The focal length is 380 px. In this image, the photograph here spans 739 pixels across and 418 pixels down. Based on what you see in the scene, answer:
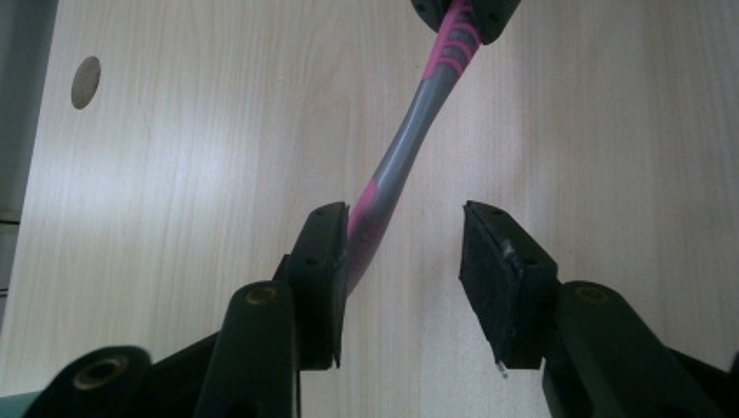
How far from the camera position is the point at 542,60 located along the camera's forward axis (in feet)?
0.493

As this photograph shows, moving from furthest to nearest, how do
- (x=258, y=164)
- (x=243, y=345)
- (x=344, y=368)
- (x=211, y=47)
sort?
(x=211, y=47)
(x=258, y=164)
(x=344, y=368)
(x=243, y=345)

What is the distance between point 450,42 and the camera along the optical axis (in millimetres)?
99

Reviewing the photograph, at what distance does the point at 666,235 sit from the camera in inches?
4.88

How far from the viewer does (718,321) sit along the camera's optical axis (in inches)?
4.54

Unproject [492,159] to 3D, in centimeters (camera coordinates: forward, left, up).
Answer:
(15.5, -5.0, 2.0)

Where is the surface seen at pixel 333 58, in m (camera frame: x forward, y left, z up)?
(0.202, 0.019, 0.081)

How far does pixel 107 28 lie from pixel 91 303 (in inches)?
9.36

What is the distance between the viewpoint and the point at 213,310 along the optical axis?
8.62 inches

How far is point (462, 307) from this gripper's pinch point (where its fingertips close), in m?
0.058

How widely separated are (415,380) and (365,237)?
9.3 centimetres

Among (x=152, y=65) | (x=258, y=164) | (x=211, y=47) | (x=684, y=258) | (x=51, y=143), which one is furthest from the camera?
(x=51, y=143)

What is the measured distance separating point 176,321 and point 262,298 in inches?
7.71

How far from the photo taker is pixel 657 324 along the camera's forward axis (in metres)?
0.122

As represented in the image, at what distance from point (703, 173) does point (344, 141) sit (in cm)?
14.1

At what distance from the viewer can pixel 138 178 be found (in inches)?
10.81

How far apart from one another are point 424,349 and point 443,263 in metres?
0.036

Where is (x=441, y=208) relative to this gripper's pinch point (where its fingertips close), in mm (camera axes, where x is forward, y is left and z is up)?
(48, -21, 8)

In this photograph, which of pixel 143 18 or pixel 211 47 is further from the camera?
pixel 143 18

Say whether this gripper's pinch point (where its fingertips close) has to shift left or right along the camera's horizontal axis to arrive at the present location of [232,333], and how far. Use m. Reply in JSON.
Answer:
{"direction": "left", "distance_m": 0.032}

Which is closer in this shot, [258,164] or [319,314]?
[319,314]

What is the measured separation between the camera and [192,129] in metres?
0.252

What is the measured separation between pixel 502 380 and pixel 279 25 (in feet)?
0.723

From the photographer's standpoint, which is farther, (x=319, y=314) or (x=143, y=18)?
(x=143, y=18)

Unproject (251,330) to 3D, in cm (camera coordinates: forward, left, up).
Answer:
(6.4, 2.0, -2.0)

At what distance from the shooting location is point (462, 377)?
0.149 meters

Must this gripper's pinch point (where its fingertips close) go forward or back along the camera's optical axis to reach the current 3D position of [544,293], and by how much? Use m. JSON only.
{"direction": "back", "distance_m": 0.041}
